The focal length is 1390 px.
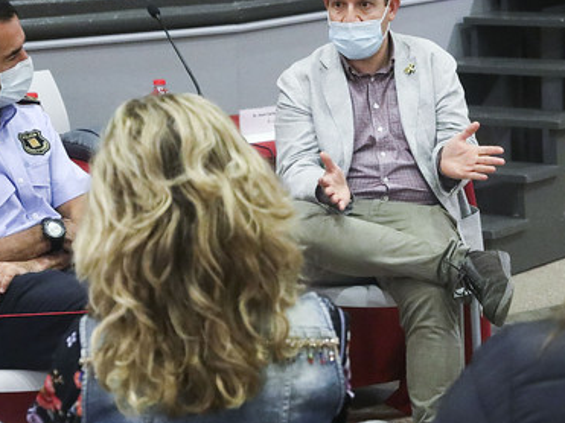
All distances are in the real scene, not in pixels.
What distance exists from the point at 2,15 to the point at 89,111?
64.9 inches

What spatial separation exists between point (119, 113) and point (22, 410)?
58.6 inches

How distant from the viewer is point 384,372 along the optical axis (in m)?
3.58

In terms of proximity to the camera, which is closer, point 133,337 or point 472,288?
point 133,337

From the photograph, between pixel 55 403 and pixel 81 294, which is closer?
pixel 55 403

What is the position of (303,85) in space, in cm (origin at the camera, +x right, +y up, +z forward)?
(5, 31, 349)

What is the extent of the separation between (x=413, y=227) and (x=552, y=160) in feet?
5.99

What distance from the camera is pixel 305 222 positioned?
3270 mm

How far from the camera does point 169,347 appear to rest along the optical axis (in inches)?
68.8

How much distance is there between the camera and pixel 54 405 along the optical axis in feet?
6.20

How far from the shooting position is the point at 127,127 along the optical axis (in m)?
1.90

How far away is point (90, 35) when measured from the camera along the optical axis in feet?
15.3

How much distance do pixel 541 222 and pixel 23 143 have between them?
7.72ft

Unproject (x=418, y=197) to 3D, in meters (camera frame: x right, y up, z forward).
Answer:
(0.34, 0.04, 3.42)

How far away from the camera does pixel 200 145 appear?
1.87m

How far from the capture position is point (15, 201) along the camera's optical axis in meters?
3.09

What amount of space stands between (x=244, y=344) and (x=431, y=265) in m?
1.43

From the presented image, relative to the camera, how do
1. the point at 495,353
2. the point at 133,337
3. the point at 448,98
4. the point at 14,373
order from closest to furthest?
the point at 495,353 < the point at 133,337 < the point at 14,373 < the point at 448,98

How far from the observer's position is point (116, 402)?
1.77 m

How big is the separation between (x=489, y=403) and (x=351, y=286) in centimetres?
196

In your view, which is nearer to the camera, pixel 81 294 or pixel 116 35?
pixel 81 294

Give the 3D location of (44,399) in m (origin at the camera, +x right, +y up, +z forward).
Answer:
(-0.32, -0.25, 1.90)

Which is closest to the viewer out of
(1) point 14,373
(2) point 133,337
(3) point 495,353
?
(3) point 495,353
